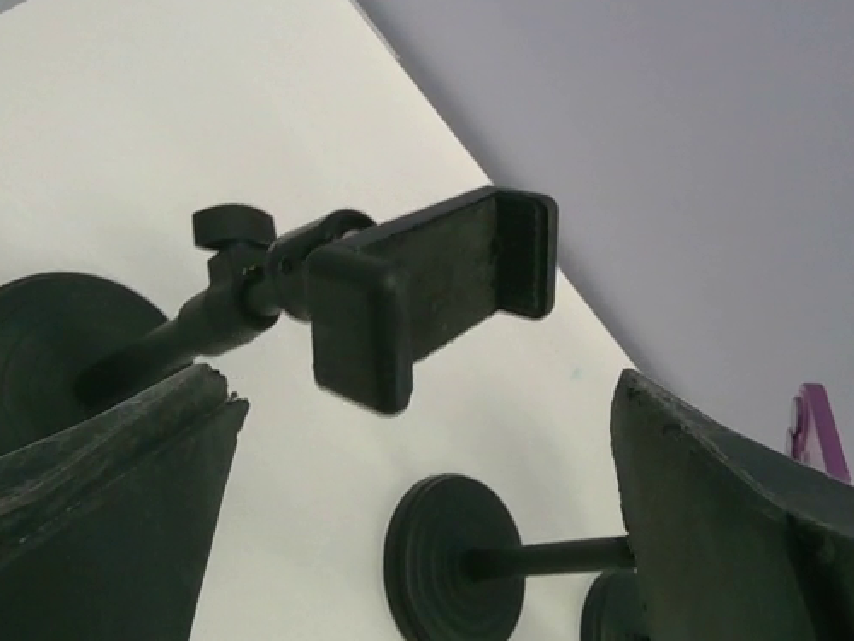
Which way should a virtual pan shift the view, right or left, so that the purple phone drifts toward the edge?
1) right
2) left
2
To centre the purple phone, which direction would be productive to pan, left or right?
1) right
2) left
1
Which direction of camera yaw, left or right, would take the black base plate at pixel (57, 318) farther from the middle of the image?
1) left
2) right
2
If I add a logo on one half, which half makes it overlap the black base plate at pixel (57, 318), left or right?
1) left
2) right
1
